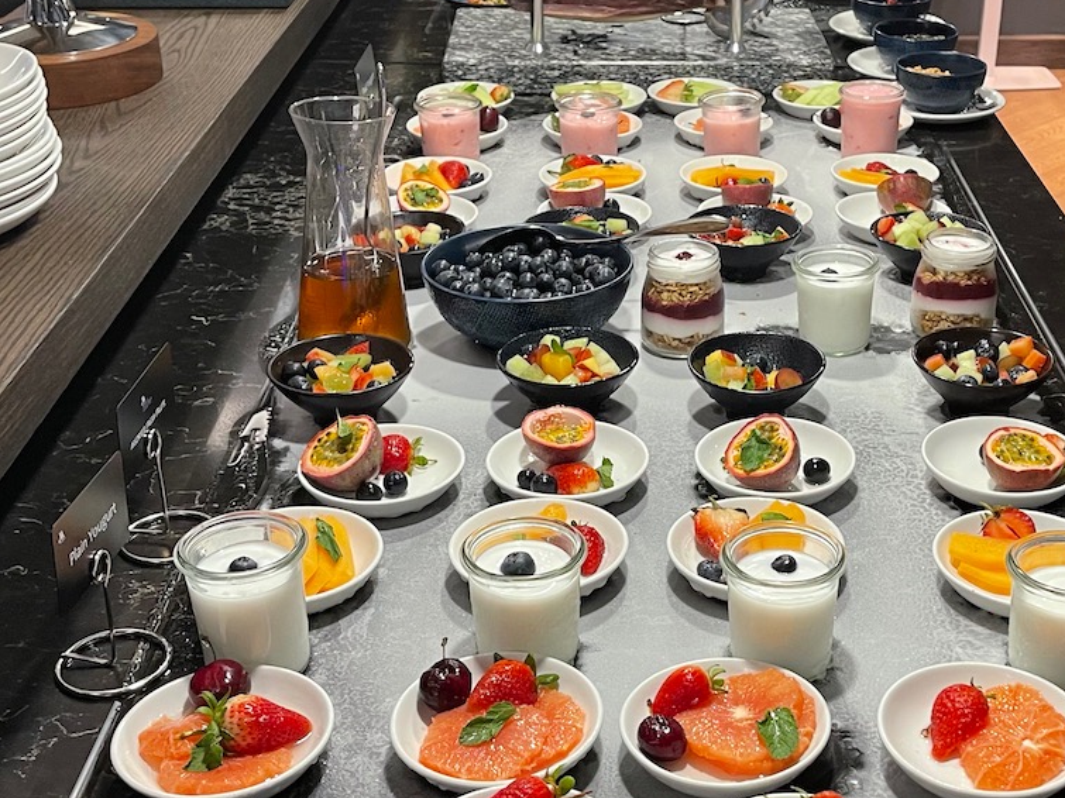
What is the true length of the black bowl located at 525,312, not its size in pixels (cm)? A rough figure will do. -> 15
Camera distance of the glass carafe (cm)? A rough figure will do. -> 174
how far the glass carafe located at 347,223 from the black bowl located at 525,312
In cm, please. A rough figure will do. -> 15
